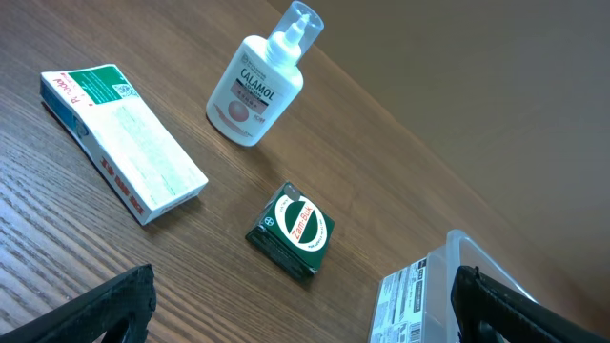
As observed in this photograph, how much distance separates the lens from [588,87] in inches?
19.54

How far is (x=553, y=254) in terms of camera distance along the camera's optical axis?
70.0cm

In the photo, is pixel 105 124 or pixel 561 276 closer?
pixel 105 124

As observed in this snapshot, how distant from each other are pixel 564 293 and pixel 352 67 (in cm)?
65.1

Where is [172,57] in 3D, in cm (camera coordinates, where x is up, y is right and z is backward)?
(12.2, -14.1, -32.6)

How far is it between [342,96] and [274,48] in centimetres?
29.9

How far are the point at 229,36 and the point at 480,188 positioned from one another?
1.889 feet

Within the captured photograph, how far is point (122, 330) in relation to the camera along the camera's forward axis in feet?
0.271

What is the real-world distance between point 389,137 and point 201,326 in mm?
441

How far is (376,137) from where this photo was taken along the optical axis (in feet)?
1.693

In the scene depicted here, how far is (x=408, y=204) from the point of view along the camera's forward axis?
1.500 feet

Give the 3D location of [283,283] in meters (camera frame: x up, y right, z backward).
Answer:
(-0.091, -0.018, -0.253)

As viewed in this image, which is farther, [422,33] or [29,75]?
[422,33]

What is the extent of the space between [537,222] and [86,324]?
81.5 cm

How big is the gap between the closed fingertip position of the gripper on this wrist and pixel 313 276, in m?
0.165

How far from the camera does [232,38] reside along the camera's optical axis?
1.376ft

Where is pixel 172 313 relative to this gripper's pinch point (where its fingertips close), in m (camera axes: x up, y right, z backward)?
(-0.055, -0.082, -0.097)

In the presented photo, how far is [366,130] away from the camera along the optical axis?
1.672ft

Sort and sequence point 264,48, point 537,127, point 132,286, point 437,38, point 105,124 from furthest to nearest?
point 537,127 → point 437,38 → point 264,48 → point 105,124 → point 132,286

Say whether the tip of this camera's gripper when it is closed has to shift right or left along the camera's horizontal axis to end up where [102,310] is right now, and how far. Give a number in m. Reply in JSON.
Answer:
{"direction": "left", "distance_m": 0.046}

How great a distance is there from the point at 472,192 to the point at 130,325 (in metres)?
0.691

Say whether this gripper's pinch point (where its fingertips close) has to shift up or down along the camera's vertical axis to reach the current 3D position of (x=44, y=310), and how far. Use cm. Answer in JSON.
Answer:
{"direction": "down", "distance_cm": 3.8}

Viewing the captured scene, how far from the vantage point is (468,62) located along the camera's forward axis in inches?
20.69

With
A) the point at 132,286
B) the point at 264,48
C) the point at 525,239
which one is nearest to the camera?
the point at 132,286

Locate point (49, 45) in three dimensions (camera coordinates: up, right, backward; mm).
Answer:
(102, -206, -245)

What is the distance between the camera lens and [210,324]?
202 millimetres

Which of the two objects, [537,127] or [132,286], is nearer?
[132,286]
